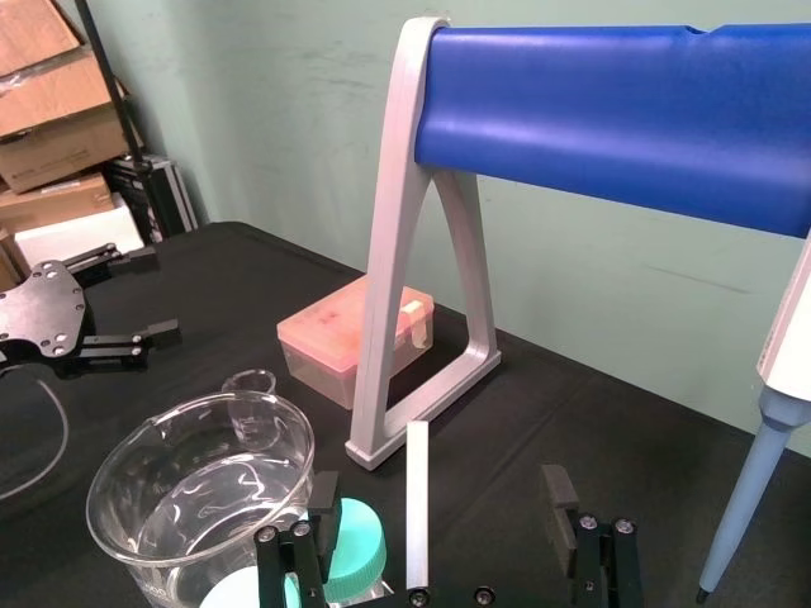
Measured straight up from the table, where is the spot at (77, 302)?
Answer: Its height is 129 mm.
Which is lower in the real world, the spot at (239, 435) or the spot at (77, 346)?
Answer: It's the spot at (239, 435).
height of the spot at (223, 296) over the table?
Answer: Its height is 0 mm.
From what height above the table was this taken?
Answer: The camera is at 286 mm.
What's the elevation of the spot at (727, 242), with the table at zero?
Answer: It's 28 mm up.
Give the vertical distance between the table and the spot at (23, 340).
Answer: Its height is 123 mm.
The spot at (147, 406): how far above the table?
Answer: Its height is 0 mm.
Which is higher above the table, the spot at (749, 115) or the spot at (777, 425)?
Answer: The spot at (749, 115) is higher.
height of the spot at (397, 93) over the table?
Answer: Its height is 240 mm.
